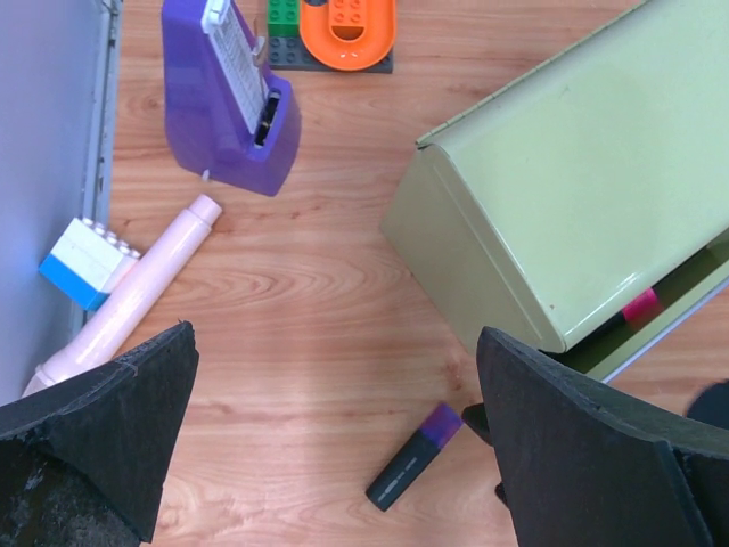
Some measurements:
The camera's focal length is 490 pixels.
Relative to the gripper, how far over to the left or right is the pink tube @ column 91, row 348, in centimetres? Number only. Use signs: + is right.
-20.8

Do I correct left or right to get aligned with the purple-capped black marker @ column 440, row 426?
right

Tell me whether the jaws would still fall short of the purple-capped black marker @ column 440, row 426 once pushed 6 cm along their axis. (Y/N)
Y.

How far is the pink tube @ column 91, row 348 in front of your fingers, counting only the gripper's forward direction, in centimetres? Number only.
13.2

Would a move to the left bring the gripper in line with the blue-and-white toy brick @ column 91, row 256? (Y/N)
Y.

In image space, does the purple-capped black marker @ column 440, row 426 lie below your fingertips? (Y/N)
Y.

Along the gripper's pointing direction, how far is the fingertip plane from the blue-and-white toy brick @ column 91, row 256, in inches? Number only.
7.9

